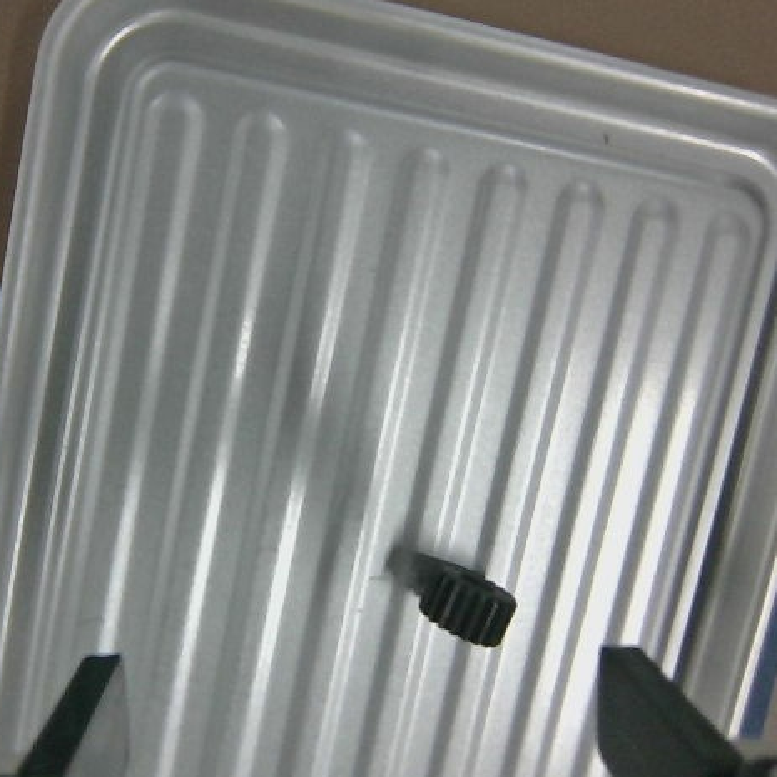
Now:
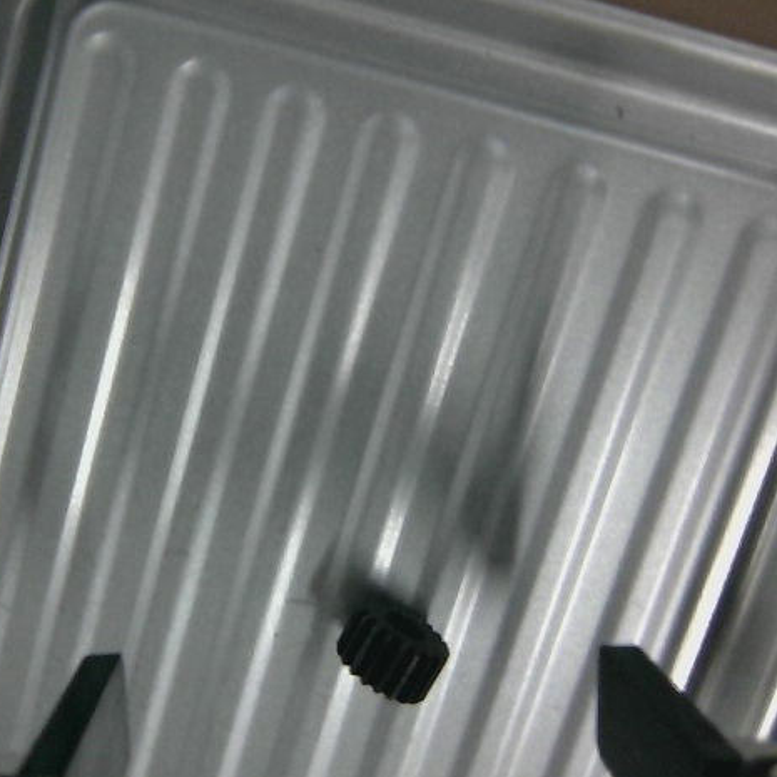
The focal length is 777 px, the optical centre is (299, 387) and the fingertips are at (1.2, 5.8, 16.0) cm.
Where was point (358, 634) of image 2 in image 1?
[441, 593]
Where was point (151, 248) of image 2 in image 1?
[225, 281]
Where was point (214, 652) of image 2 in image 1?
[307, 634]
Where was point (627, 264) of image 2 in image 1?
[623, 262]
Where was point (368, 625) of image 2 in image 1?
[449, 585]
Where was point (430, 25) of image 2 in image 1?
[450, 74]
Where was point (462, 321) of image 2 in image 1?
[496, 322]
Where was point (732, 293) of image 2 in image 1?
[704, 278]
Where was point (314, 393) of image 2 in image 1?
[377, 395]
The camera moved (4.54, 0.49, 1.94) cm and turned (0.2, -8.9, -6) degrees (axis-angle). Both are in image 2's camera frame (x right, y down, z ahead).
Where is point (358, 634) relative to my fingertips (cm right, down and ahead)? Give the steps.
Match in image 1: (441, 593)
Lens distortion: small
With the camera's turn undone = (441, 593) rotated by (-0.2, 8.9, 6) degrees = (547, 625)
Shift in x = 547 - 358 = 189 px
Pixels from centre = 547 - 299 = 248 px
Depth = (focal length * move right - pixels from centre * move ahead) / shift = (777 * 4.54 - 248 * 1.94) / 189 = (3527.58 - 481.12) / 189 = 3046.46 / 189 = 16.1 cm
Right of the camera = (x - centre x) * depth / focal length = (358 - 299) * 16.1 / 777 = 1.2 cm
Down from the camera = (y - centre y) * depth / focal length = (634 - 387) * 16.1 / 777 = 5.1 cm
Offset = (right, down, depth) - fingertips = (1.2, 5.1, 16.1) - (1.2, 5.8, 16.0) = (0.0, -0.7, 0.1) cm
Would closing now pinch that exact spot? yes
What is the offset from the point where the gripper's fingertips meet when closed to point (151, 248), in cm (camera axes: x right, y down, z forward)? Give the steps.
Match in image 1: (225, 281)
Lens distortion: small
With the camera's turn undone = (225, 281) rotated by (-0.2, 8.9, 6) degrees = (357, 283)
Shift in x = 357 - 151 = 206 px
Pixels from centre = 357 - 299 = 58 px
Depth = (focal length * move right - pixels from centre * move ahead) / shift = (777 * 4.54 - 58 * 1.94) / 206 = (3527.58 - 112.52) / 206 = 3415.06 / 206 = 16.6 cm
Right of the camera = (x - centre x) * depth / focal length = (151 - 299) * 16.6 / 777 = -3.2 cm
Down from the camera = (y - centre y) * depth / focal length = (248 - 387) * 16.6 / 777 = -3.0 cm
Offset = (right, down, depth) - fingertips = (-3.2, -3.0, 16.6) - (1.2, 5.8, 16.0) = (-4.4, -8.8, 0.6) cm
Would closing now pinch that exact spot? no
